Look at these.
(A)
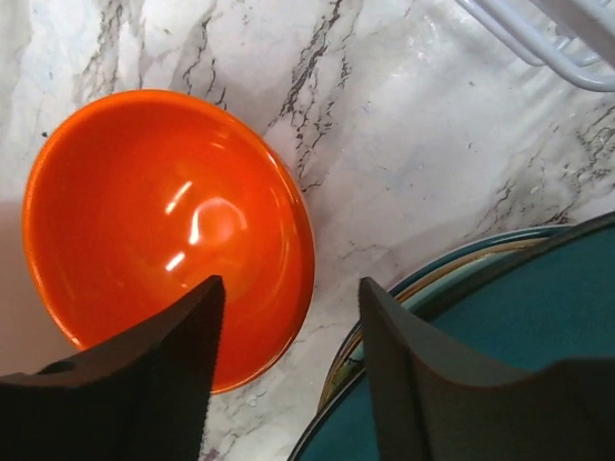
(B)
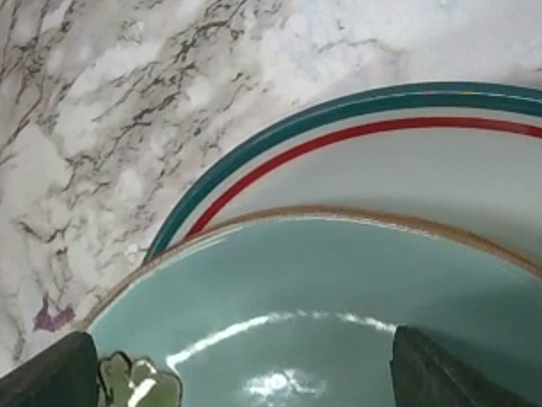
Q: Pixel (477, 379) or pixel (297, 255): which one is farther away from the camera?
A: Pixel (297, 255).
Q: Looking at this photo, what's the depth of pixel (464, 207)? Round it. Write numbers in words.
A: Fourteen centimetres.
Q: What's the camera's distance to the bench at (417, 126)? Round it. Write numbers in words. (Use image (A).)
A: Eighteen centimetres.
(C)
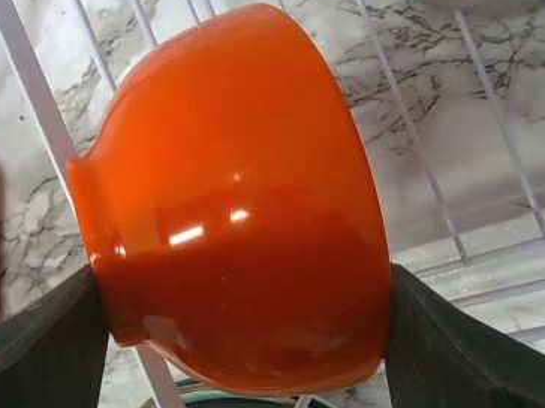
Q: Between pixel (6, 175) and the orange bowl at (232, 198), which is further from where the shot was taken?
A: Pixel (6, 175).
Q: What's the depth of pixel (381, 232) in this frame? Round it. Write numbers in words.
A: Twelve centimetres.
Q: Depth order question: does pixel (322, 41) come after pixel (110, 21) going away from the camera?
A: No.
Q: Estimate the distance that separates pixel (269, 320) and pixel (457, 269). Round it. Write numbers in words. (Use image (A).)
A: Seven centimetres.
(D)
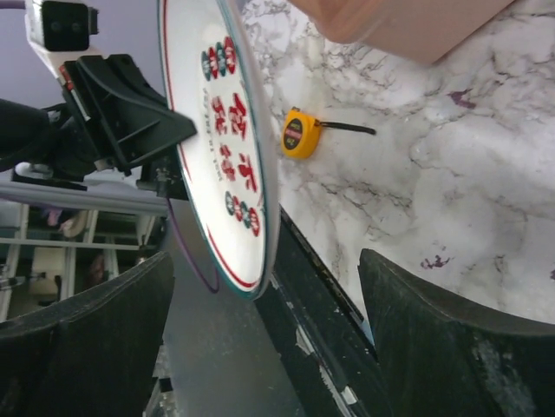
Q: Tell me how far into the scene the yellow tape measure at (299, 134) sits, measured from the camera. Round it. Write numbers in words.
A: Forty-two centimetres.
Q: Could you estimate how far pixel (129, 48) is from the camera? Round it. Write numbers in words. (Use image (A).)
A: Twenty centimetres.
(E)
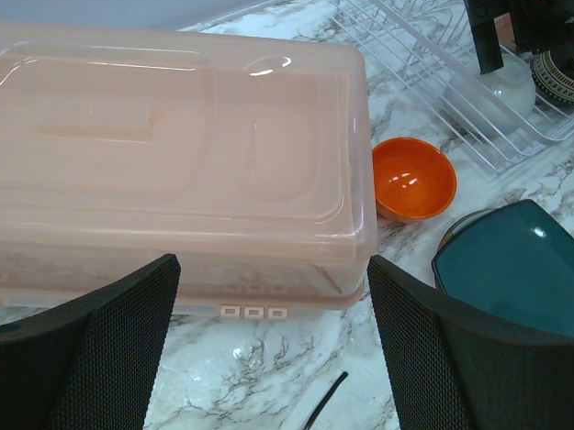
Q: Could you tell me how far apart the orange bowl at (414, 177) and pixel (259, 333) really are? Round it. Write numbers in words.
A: Twenty-seven centimetres.
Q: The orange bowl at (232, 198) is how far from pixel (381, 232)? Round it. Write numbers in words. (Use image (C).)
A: Three centimetres.
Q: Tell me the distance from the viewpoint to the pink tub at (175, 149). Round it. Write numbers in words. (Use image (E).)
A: Twenty-five centimetres.
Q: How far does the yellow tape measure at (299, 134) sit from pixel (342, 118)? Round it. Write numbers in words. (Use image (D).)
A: Six centimetres.
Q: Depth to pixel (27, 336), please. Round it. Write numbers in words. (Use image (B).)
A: Twenty-seven centimetres.
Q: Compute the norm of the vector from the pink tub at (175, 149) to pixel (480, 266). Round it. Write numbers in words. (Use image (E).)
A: Thirty-five centimetres.
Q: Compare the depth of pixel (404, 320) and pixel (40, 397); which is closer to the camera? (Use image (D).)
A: Pixel (40, 397).
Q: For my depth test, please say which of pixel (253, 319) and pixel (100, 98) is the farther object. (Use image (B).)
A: Pixel (100, 98).
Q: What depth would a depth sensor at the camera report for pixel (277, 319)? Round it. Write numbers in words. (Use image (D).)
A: Forty-five centimetres.
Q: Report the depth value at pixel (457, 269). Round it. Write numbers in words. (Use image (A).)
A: Sixteen centimetres.
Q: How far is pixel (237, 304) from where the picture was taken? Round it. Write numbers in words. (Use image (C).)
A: Twelve centimetres.
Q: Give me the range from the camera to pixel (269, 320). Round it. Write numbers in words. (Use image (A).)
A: Seventeen centimetres.
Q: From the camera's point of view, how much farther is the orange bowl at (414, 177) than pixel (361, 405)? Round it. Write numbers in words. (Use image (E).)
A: Nine centimetres.
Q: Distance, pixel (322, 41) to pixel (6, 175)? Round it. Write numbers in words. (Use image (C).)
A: Twenty-two centimetres.
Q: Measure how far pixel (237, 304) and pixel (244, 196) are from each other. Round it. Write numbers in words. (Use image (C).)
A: Two centimetres.
